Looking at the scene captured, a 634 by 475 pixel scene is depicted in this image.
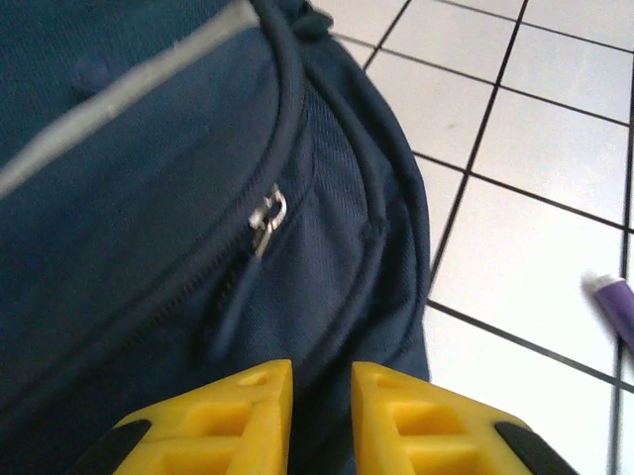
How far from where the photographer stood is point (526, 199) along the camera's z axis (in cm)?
24.7

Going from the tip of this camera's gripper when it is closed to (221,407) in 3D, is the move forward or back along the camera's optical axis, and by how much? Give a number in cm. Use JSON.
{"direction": "back", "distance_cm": 2.2}

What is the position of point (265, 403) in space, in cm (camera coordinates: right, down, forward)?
(-0.9, 3.0, 7.1)

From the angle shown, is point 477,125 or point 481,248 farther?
point 477,125

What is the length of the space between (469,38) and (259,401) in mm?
365

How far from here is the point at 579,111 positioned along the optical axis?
0.960 ft

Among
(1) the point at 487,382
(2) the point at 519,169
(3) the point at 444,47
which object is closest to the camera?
(1) the point at 487,382

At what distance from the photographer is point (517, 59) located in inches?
12.74

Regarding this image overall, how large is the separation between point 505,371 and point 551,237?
0.091 metres

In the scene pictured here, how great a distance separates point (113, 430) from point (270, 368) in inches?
1.28

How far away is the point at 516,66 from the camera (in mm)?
319

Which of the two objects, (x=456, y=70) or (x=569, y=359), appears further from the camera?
(x=456, y=70)

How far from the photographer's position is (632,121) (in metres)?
0.289

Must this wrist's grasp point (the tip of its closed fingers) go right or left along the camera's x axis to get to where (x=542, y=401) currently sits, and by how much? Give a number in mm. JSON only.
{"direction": "right", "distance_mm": 107}

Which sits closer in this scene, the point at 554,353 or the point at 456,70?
the point at 554,353

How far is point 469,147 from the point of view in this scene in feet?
0.883

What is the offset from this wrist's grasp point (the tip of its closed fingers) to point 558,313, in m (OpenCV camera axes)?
(0.129, 0.005, 0.114)

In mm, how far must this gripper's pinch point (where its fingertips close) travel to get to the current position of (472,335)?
134

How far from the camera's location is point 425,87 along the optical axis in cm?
30.1

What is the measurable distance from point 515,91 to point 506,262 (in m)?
0.158

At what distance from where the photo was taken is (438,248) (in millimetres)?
226

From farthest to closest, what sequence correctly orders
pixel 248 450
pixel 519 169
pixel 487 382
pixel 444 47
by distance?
pixel 444 47 > pixel 519 169 > pixel 487 382 > pixel 248 450

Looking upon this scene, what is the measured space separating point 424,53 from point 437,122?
81 mm

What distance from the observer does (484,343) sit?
19.8cm

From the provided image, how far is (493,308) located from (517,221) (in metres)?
0.063

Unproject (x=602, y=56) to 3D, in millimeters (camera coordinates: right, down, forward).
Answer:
(244, -155, 329)

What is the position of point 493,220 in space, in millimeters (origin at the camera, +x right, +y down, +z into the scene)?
(109, -12, 238)
